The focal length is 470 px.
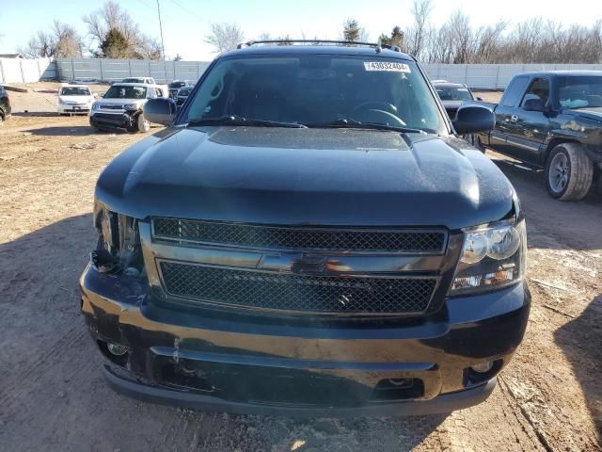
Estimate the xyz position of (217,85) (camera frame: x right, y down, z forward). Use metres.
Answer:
(-0.61, -1.03, 3.47)

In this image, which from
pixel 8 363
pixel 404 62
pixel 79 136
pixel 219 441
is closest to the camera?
pixel 219 441

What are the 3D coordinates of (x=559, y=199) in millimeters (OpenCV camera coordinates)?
(3925, -407, 7188)

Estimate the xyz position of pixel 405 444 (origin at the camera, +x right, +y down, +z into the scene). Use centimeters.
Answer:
(51, 106, 229)

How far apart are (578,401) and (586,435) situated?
29cm

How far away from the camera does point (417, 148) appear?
2.46 meters

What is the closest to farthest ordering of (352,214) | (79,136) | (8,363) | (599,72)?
(352,214), (8,363), (599,72), (79,136)

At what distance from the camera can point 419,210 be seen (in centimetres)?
180

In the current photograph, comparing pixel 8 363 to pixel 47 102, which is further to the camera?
pixel 47 102

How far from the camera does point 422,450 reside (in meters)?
2.26

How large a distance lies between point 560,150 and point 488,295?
6237mm

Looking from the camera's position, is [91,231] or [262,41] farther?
[91,231]

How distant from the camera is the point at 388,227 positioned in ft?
5.83

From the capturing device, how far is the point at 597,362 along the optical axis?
9.84 feet

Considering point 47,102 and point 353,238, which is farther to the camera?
point 47,102

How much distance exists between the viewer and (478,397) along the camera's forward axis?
2000 mm

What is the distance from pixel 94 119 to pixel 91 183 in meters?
9.19

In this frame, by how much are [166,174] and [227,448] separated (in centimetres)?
132

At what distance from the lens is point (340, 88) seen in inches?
131

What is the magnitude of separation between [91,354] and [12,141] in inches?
547

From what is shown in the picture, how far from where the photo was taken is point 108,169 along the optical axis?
2.25 metres

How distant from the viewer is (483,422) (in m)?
2.45

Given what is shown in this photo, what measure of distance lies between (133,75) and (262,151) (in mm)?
54567
